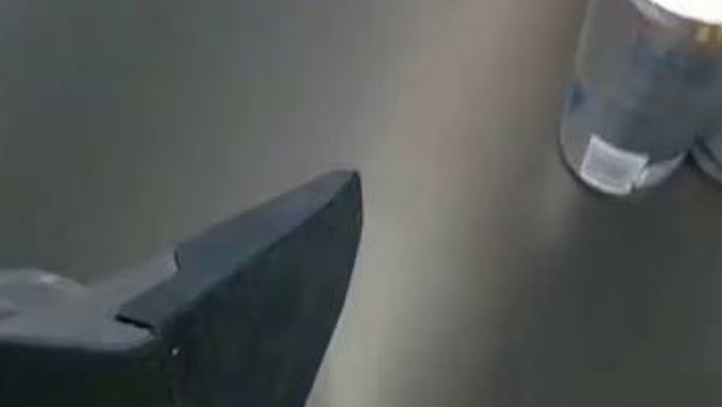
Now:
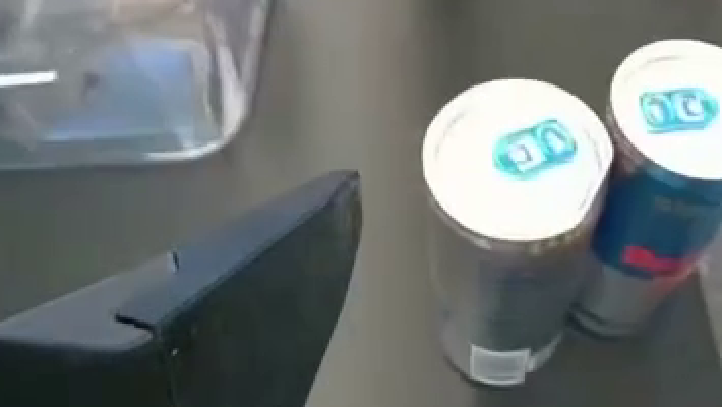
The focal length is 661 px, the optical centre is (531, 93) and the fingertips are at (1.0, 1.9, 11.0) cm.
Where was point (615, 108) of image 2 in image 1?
out of view
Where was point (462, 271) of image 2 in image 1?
[615, 45]
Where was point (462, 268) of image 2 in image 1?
[617, 40]
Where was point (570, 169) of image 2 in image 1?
out of view
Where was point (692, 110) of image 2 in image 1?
out of view
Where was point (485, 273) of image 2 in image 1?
[640, 48]
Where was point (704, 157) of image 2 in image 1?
out of view
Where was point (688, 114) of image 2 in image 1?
out of view
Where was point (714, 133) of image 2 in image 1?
out of view
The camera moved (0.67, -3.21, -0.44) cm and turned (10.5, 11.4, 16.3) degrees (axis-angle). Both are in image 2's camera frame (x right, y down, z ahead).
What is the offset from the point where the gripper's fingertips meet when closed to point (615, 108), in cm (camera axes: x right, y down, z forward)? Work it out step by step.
In image 1: out of view, so can't triangulate
Depth by eye ~ 19.7 cm
Right of the camera = (x - centre x) * depth / focal length = (615 - 531) * 19.7 / 661 = 2.5 cm
Down from the camera = (y - centre y) * depth / focal length = (108 - 93) * 19.7 / 661 = 0.4 cm
From the fingertips = (right, down, depth) - fingertips = (2.5, 0.4, 19.7) - (1.0, 1.9, 11.0) = (1.5, -1.5, 8.7) cm
Between the fingers? no
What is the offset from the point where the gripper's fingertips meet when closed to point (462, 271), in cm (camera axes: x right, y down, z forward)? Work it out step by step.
In image 1: (615, 45)
Lens distortion: small
Without the rotation = (615, 45) rotated by (-10.5, -11.4, -16.3) degrees = (485, 162)
Parallax in y = 162 - 271 = -109 px
Pixels from centre = 162 - 93 = 69 px
Depth = (focal length * move down - pixels from centre * move ahead) / parallax = (661 * (-3.21) - 69 * (-0.44)) / (-109) = (-2121.81 - (-30.36)) / (-109) = -2091.45 / (-109) = 19.2 cm
Right of the camera = (x - centre x) * depth / focal length = (462 - 531) * 19.2 / 661 = -2.0 cm
Down from the camera = (y - centre y) * depth / focal length = (271 - 93) * 19.2 / 661 = 5.2 cm
From the fingertips = (right, down, depth) - fingertips = (-2.0, 5.2, 19.2) - (1.0, 1.9, 11.0) = (-3.0, 3.3, 8.2) cm
Between the fingers? no
